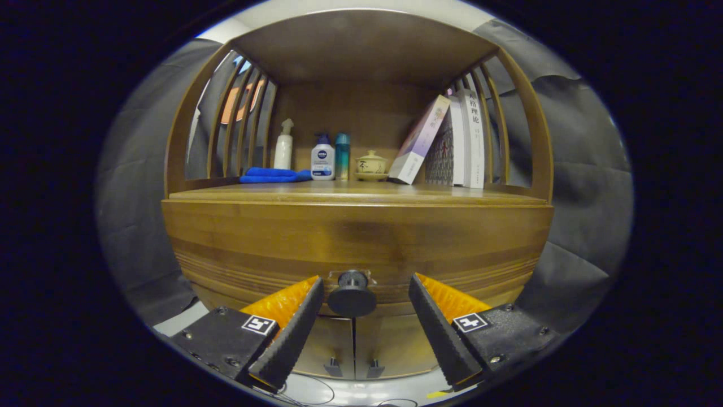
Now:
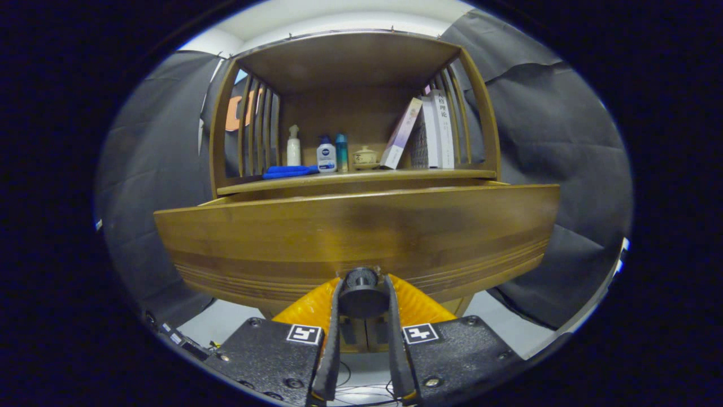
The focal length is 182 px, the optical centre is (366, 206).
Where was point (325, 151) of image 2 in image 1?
[322, 154]
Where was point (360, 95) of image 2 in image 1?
[371, 90]
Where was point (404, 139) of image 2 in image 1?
[425, 146]
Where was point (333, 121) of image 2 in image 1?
[335, 118]
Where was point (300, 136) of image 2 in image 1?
[293, 133]
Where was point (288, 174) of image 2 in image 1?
[271, 179]
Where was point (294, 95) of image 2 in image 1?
[293, 85]
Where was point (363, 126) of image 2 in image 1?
[371, 127]
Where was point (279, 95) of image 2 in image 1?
[276, 84]
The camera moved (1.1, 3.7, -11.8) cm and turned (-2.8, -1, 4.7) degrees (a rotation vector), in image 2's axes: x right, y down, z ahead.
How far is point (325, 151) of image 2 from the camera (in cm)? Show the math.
Same point in image 1: (322, 154)
Lens distortion: too large to triangulate
Estimated depth ≈ 54.5 cm
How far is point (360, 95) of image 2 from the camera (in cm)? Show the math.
Same point in image 1: (371, 90)
Lens distortion: too large to triangulate
Estimated depth ≈ 53.6 cm
